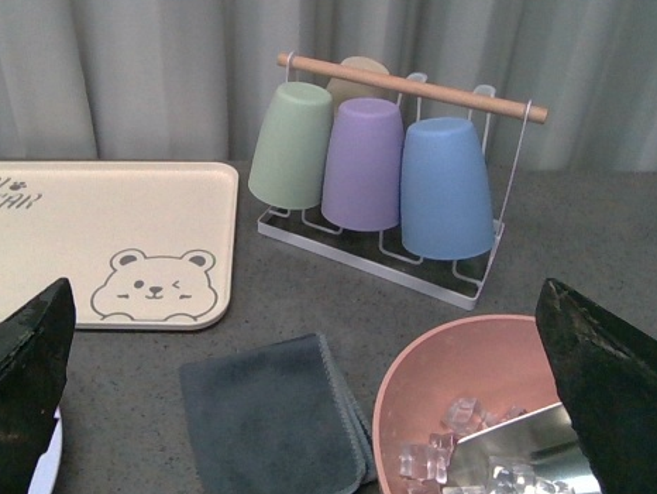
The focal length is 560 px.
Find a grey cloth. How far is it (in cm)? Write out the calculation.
Position in the image: (278, 426)
Opposite edges: (193, 447), (358, 408)
Size in pixels = sqrt((358 - 193)**2 + (447 - 408)**2) = 170 px
Real size ~ 11.9 cm
Depth = focal length * real size / size in pixels = 560 * 11.9 / 170 = 39.2 cm
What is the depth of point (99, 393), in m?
0.43
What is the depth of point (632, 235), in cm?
59.6
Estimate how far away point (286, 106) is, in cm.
51.8
